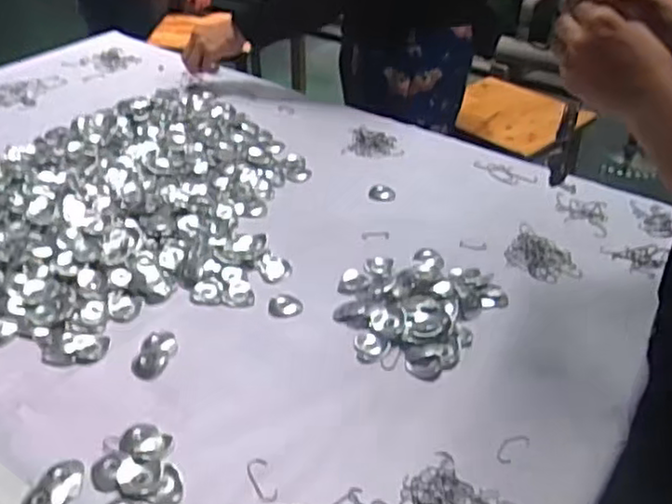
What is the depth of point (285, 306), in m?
0.755
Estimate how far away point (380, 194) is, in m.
0.952
